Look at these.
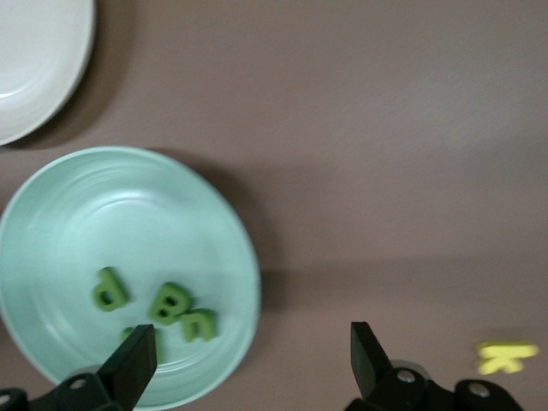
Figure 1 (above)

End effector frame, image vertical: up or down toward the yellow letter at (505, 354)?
down
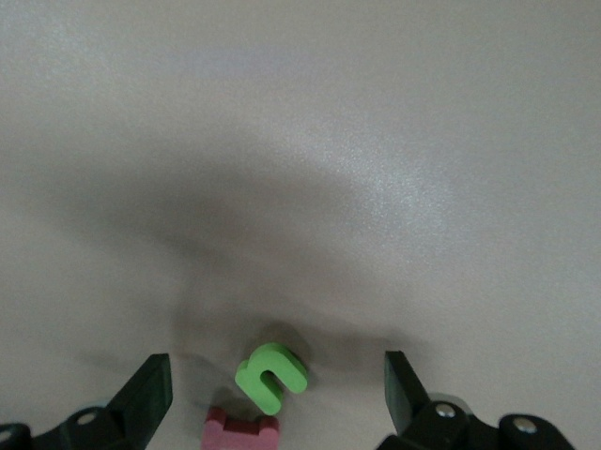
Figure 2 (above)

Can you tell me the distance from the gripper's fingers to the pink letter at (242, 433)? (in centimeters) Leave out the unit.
3.3
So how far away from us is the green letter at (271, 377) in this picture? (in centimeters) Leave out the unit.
15.1
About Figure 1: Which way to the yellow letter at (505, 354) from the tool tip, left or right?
right
